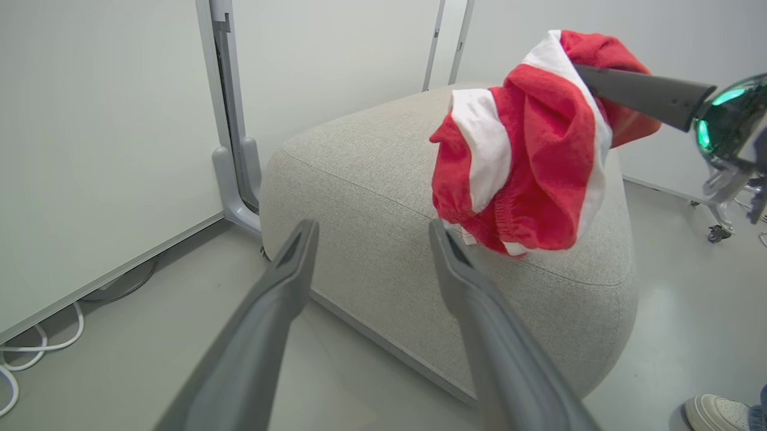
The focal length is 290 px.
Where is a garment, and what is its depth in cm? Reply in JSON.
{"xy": [525, 135], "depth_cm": 17.9}
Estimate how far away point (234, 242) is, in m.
0.746
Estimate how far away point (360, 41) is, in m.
0.931
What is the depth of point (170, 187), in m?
0.581
